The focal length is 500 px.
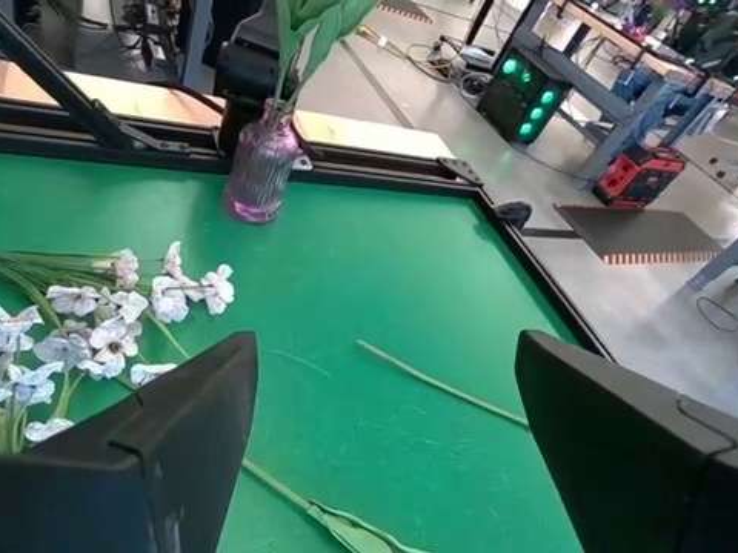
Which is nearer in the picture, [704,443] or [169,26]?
[704,443]

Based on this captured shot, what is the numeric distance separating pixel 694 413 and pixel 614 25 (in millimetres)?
3834

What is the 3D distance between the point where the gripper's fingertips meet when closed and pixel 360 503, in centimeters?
29.8

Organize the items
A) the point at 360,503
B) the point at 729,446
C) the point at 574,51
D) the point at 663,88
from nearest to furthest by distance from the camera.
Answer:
the point at 729,446, the point at 360,503, the point at 663,88, the point at 574,51

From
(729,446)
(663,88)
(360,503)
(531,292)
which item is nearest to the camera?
(729,446)

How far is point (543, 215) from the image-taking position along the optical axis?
2.93 meters

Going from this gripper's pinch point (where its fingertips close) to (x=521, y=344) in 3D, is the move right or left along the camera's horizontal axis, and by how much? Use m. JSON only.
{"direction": "right", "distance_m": 0.029}

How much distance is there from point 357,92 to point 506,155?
1083mm

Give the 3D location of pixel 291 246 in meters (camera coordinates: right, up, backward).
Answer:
(-0.086, 0.033, -0.542)

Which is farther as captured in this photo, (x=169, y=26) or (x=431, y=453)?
(x=169, y=26)

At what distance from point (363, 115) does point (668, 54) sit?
6.043 ft

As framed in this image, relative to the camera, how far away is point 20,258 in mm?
387

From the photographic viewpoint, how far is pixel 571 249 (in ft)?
9.01

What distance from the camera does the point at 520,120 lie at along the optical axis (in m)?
3.58

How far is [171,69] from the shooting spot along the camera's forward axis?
2168 mm

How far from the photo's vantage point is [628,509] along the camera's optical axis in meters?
0.08

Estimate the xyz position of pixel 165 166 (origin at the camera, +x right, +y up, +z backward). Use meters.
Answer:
(-0.232, 0.125, -0.550)

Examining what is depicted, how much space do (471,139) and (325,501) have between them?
10.765ft

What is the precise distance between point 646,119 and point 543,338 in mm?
3627

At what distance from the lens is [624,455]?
0.08 meters

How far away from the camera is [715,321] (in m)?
2.76

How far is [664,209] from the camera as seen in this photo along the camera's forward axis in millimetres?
3720

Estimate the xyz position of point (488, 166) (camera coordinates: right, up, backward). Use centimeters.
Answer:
(73.3, 68.3, -314.0)

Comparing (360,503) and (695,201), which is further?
(695,201)

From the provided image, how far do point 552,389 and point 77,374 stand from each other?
0.35 metres

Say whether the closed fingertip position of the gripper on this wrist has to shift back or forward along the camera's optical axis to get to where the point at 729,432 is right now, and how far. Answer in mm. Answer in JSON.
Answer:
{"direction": "back", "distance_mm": 43}

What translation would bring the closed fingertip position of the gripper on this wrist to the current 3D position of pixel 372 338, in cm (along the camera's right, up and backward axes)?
(-0.1, -4.3, -38.2)
